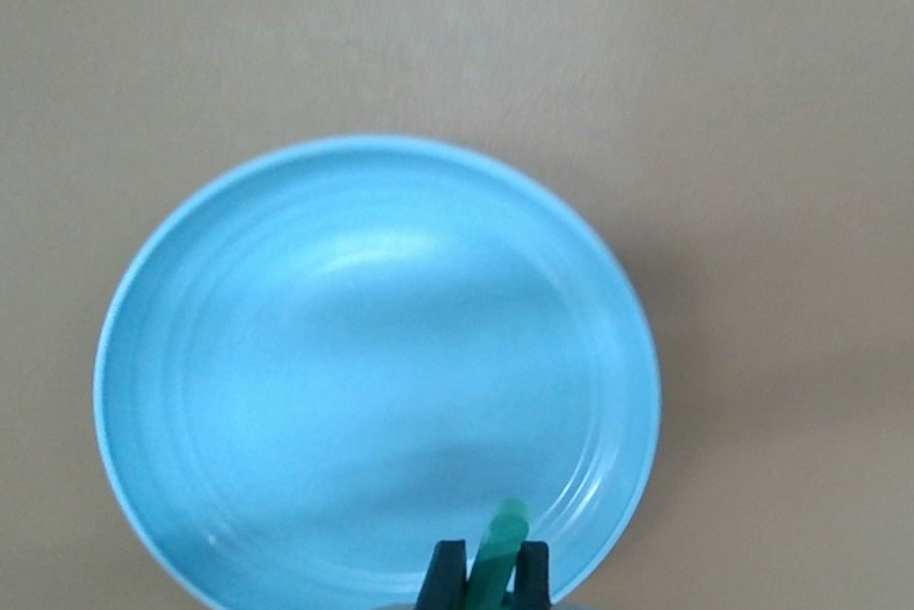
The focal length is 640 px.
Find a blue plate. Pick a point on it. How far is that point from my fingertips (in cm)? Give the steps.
Where the fingertips would meet: pixel (489, 578), depth ≈ 16.4 cm
Blue plate: pixel (372, 340), depth ≈ 23.7 cm
Ahead = object depth − fingertip depth = 23.7 − 16.4 = 7.3 cm
Right of the fingertips ≈ -4.8 cm
Down from the fingertips ≈ -6.2 cm
Total distance = √(ahead² + right² + down²) = √(7.3² + (-4.8)² + (-6.2)²) = 10.7 cm
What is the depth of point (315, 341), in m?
0.235
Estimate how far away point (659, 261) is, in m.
0.247
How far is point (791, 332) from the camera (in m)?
0.260
